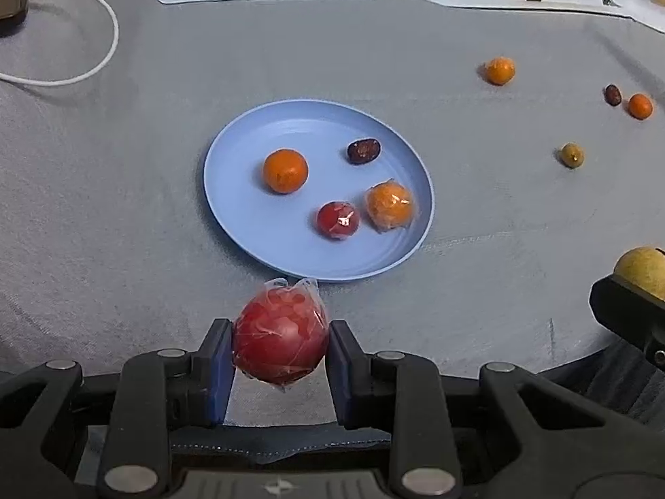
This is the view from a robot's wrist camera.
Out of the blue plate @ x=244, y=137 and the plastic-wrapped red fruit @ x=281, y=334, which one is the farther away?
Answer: The blue plate.
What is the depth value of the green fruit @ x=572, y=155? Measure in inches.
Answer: 19.6 in.
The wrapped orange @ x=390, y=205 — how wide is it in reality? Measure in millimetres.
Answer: 41 mm.
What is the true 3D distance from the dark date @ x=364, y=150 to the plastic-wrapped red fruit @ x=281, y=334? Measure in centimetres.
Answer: 34.9 cm.
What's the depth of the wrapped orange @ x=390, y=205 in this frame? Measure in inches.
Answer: 16.1 in.
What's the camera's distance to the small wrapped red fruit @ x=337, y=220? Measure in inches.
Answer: 15.9 in.
